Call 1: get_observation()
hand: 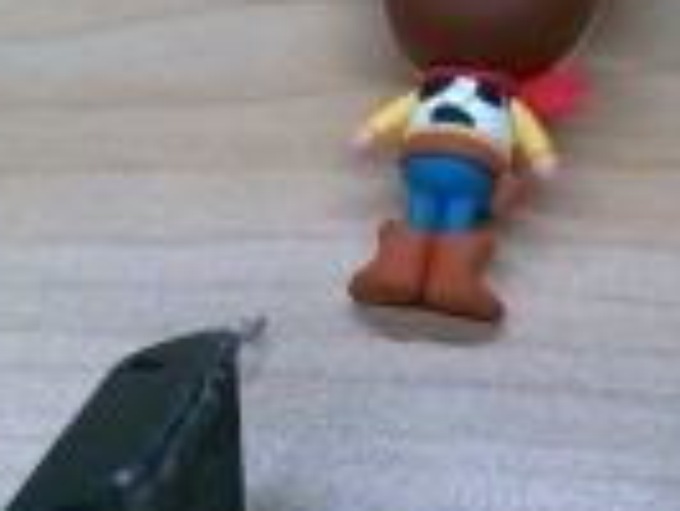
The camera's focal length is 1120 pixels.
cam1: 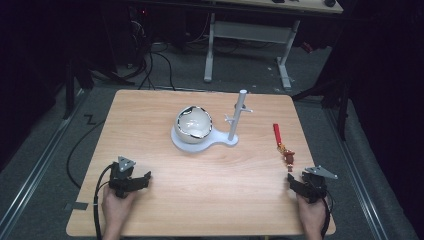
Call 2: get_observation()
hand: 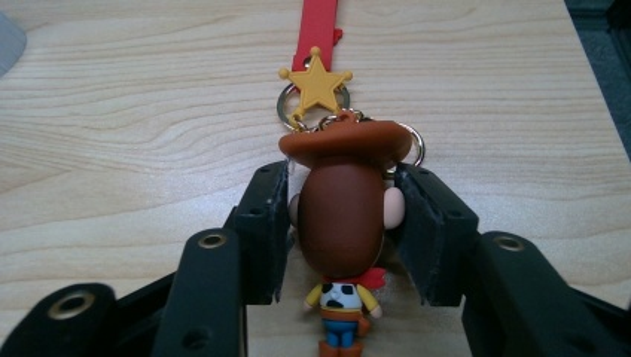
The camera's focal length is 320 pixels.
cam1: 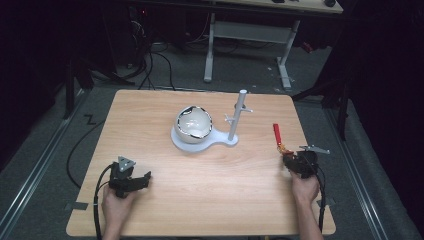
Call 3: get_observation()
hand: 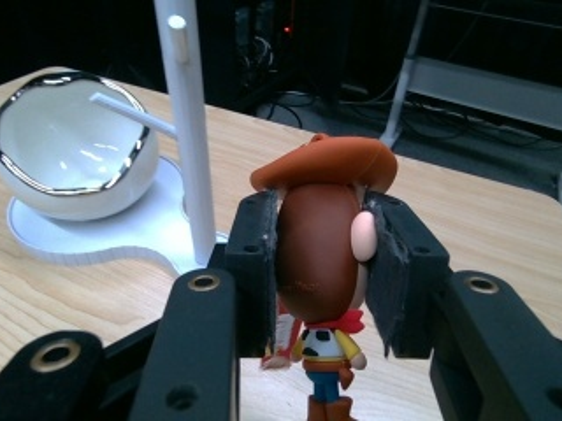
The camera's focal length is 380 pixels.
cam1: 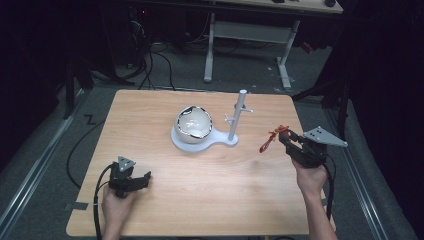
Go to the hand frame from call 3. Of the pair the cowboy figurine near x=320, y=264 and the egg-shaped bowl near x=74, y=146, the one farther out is the egg-shaped bowl.
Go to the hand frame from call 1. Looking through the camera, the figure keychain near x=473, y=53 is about 5 in away.
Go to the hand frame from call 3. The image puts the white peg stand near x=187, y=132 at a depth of 9 in.
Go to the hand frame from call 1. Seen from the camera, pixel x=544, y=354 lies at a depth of 5 in.
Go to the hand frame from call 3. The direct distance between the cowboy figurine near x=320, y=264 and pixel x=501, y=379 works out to 2 in.
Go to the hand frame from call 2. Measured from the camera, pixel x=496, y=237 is 3 in away.
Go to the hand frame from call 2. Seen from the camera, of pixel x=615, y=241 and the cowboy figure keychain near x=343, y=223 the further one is pixel x=615, y=241.
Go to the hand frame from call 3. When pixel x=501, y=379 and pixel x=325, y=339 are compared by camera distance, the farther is pixel x=325, y=339.
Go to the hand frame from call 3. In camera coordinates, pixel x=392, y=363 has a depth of 11 in.
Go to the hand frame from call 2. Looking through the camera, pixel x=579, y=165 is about 5 in away.
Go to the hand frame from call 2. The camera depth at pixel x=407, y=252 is 3 in.
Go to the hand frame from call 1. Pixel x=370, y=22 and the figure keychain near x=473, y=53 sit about 1 in from each other.
